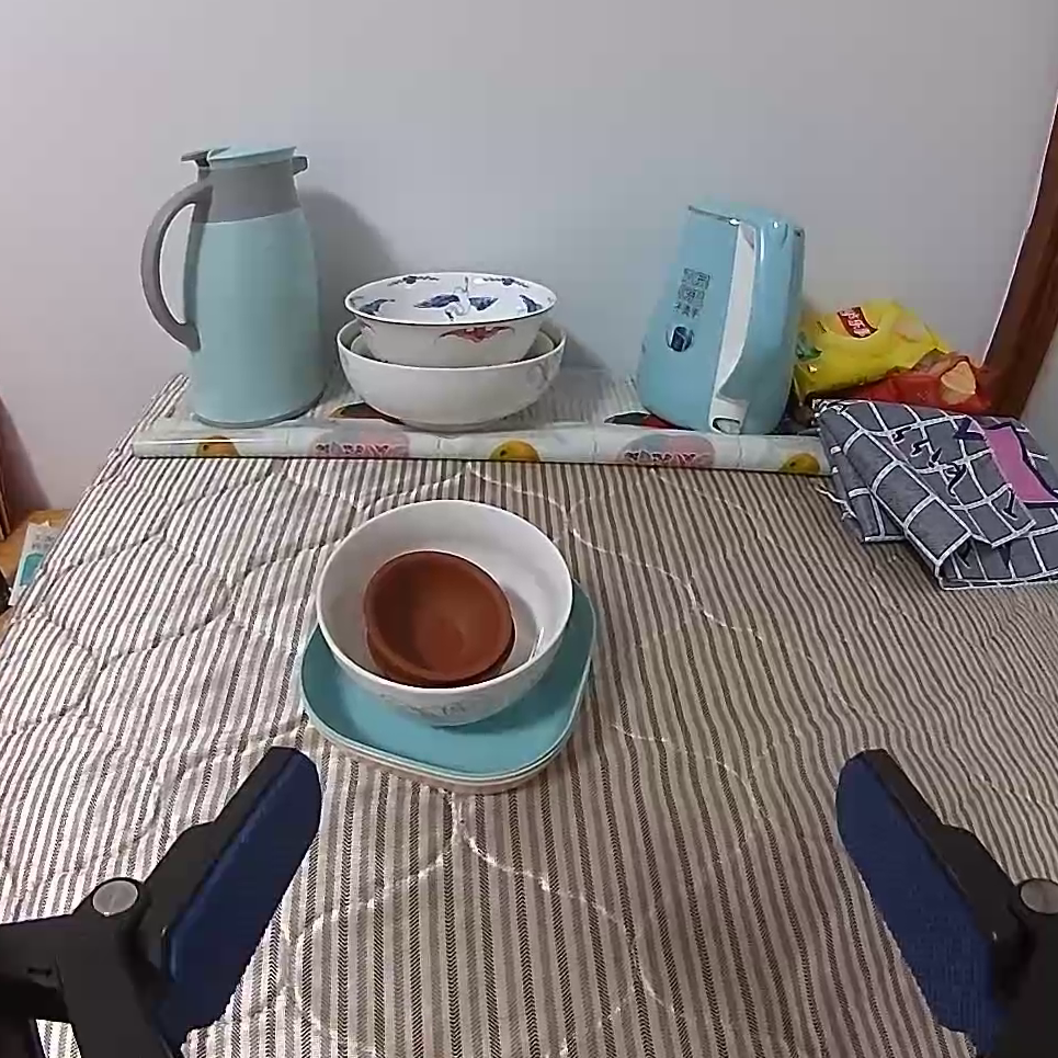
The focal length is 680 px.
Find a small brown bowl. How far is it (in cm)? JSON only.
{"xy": [440, 616], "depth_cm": 32.3}
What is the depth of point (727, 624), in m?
0.427
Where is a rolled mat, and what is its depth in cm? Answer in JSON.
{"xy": [481, 444], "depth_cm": 51.8}
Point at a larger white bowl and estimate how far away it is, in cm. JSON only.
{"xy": [448, 389], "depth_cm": 48.4}
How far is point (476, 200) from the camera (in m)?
0.568
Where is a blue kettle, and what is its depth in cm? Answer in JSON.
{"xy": [728, 318], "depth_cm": 52.2}
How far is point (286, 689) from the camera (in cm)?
34.7
